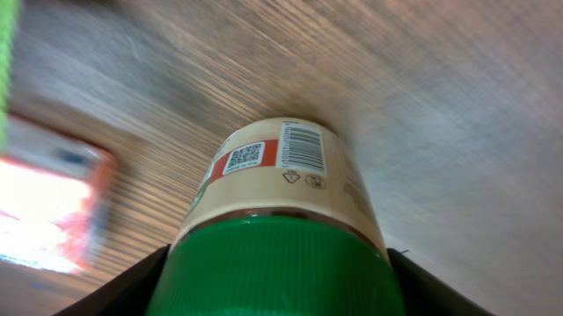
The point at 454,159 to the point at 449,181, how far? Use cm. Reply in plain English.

approx 1.4 cm

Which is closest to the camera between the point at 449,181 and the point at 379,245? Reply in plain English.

Closer: the point at 379,245

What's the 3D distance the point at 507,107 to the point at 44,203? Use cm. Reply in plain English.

Best guess: 20.2 cm.

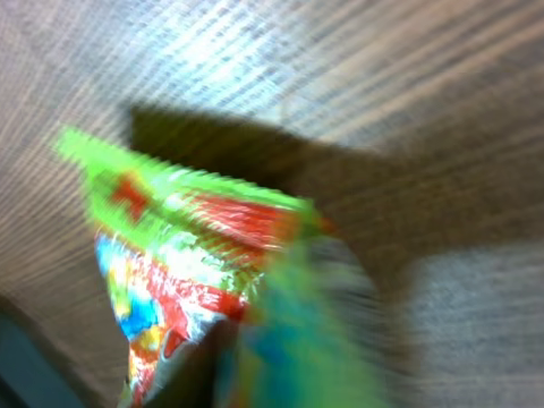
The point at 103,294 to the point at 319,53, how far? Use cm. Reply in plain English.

approx 15.4 cm

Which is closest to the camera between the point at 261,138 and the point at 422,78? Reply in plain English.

Closer: the point at 422,78

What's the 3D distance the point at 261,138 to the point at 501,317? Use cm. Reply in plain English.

Best guess: 7.8 cm.

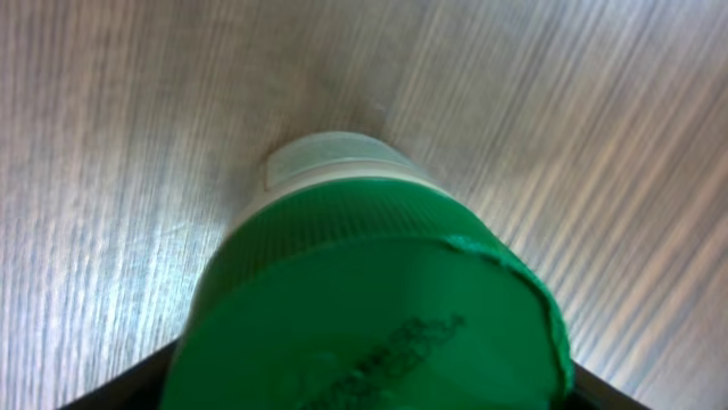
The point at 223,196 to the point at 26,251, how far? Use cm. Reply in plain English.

approx 7.1 cm

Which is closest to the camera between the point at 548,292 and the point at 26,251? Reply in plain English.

Closer: the point at 26,251

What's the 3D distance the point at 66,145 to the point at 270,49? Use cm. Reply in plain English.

Best guess: 7.3 cm.

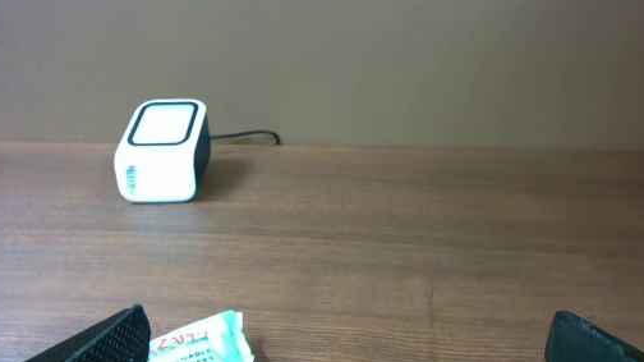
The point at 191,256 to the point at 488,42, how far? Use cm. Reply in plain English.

approx 45.4 cm

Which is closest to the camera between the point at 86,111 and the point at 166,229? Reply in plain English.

Closer: the point at 166,229

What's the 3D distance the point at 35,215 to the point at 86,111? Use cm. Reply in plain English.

Best guess: 22.2 cm.

